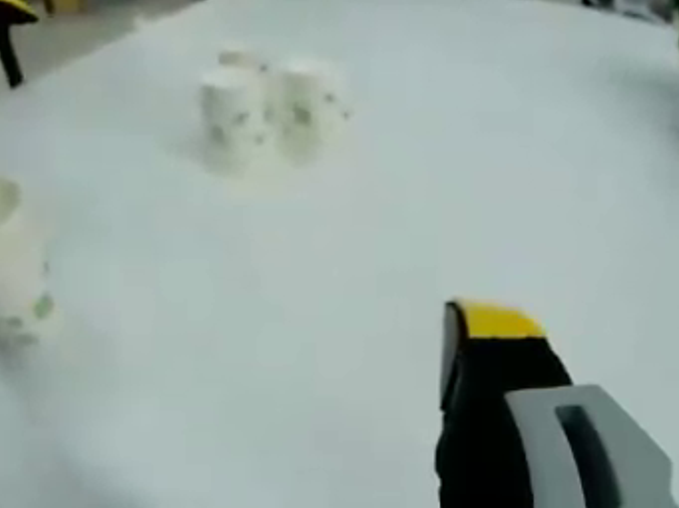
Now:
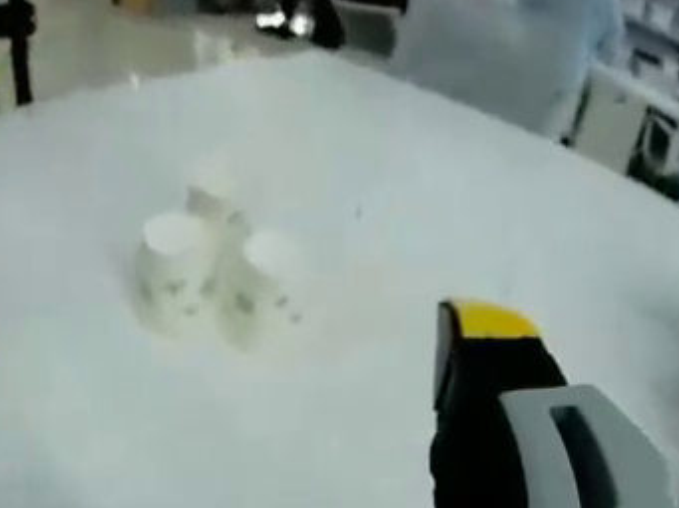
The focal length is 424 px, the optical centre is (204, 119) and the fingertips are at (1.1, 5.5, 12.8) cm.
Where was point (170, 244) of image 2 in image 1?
[229, 82]
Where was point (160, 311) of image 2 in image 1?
[232, 147]
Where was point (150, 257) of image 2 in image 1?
[216, 98]
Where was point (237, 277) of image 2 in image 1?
[290, 96]
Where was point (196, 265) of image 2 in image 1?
[254, 97]
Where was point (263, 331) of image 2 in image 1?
[322, 137]
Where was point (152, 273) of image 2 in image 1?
[220, 113]
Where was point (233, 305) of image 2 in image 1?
[293, 122]
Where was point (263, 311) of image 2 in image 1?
[319, 114]
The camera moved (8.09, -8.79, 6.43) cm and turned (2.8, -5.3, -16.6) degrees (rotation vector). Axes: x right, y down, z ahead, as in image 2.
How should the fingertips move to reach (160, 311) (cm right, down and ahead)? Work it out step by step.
Match in image 1: (232, 147)
Lens distortion: too large to triangulate
Depth ≈ 29.1 cm
Right of the camera ≈ -3.3 cm
Down from the camera ≈ 14.3 cm
Offset = (right, down, depth) - fingertips = (-3.3, 14.3, 29.1) - (1.1, 5.5, 12.8) = (-4.4, 8.8, 16.3) cm
Between the fingers? no
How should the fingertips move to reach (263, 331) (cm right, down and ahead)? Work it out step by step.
Match in image 1: (322, 137)
Lens distortion: too large to triangulate
Depth ≈ 28.0 cm
Right of the camera ≈ 4.3 cm
Down from the camera ≈ 15.5 cm
Offset = (right, down, depth) - fingertips = (4.3, 15.5, 28.0) - (1.1, 5.5, 12.8) = (3.2, 10.0, 15.2) cm
Between the fingers? no
